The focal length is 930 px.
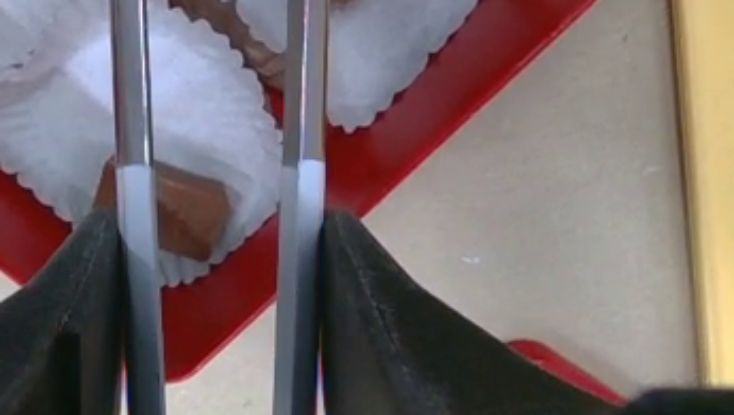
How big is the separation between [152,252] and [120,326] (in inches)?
0.86

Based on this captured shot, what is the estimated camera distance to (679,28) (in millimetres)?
267

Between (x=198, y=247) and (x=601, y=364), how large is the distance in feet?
0.457

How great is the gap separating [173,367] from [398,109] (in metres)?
0.085

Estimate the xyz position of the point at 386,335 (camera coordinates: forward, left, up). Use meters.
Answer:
(0.094, -0.001, -0.012)

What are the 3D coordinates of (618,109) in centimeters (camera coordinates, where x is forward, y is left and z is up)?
(27.8, -7.1, 2.9)

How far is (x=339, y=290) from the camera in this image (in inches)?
4.35

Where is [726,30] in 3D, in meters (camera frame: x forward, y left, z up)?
(0.270, -0.099, 0.050)

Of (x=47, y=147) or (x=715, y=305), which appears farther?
(x=715, y=305)

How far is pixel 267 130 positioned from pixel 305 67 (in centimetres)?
11.2

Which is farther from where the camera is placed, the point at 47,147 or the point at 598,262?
the point at 598,262

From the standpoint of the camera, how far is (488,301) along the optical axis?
0.300 m

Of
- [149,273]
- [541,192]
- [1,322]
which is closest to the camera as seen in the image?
[1,322]

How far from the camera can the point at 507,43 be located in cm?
21.5

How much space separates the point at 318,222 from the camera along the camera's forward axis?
5.24 inches

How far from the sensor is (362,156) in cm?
23.0

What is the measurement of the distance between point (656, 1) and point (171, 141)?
0.140 m

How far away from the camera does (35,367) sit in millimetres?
81

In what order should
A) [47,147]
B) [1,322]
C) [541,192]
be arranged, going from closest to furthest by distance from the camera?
1. [1,322]
2. [47,147]
3. [541,192]

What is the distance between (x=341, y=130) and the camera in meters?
0.246

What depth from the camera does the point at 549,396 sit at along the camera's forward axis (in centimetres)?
7.9

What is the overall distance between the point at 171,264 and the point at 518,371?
18.3cm
